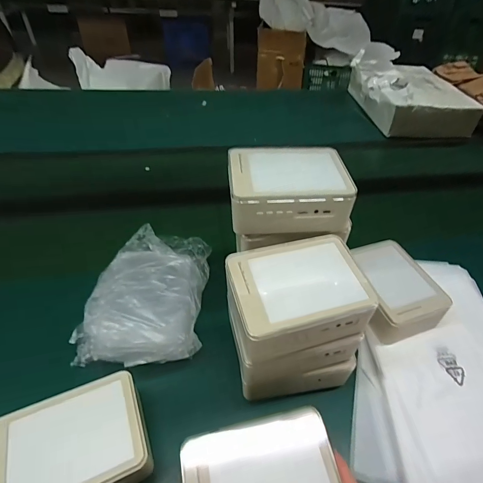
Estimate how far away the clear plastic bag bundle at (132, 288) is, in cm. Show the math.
Endpoints: (144, 224), (143, 364)
True span ~ 20.2 cm
Span in pixels = sqrt((144 - 143)**2 + (364 - 224)**2) = 140 px
Focal length ~ 330 px
Depth = focal length * true span / span in pixels = 330 * 20.2 / 140 = 47.6 cm
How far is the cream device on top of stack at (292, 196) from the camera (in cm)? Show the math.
Endpoints: (230, 190), (357, 190)
True span ~ 15.5 cm
Span in pixels = 357 - 230 = 127 px
Depth = focal length * true span / span in pixels = 330 * 15.5 / 127 = 40.3 cm
